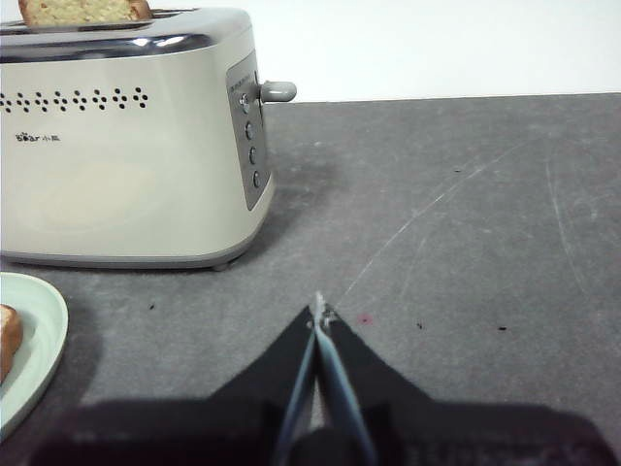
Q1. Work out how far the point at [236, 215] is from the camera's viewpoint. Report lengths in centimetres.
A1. 34.3 centimeters

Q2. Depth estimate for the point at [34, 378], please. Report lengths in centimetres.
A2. 27.3 centimeters

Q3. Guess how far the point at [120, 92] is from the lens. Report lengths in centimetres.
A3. 27.4 centimeters

